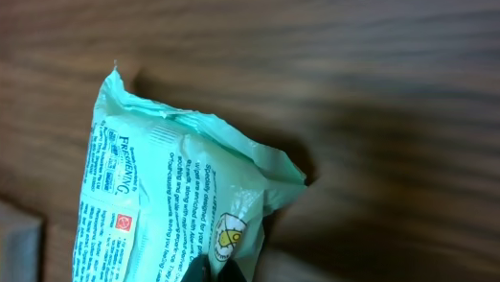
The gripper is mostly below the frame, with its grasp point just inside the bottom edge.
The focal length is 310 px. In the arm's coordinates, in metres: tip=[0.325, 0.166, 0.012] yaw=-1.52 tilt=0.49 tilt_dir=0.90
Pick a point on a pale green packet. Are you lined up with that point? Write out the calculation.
Pale green packet: at (186, 182)
Spot straight below the gripper: (239, 250)
Error right in the image ≈ -0.006 m
Error up in the image ≈ 0.030 m
Image right, in the arm's axes = (cos(yaw), sin(yaw)) = (cos(-1.52), sin(-1.52)) = (0.051, -0.999)
Image up, in the arm's axes = (-sin(yaw), cos(yaw)) = (0.999, 0.051)
Move = error right × image right + error up × image up = -0.006 × (0.051, -0.999) + 0.030 × (0.999, 0.051) = (0.030, 0.008) m
New position = tip + move = (0.325, 0.166) + (0.030, 0.008) = (0.355, 0.174) m
Length of the move = √(0.030² + 0.008²) = 0.031 m
Lined up (within 0.02 m)? 0.031 ≥ 0.02, so no
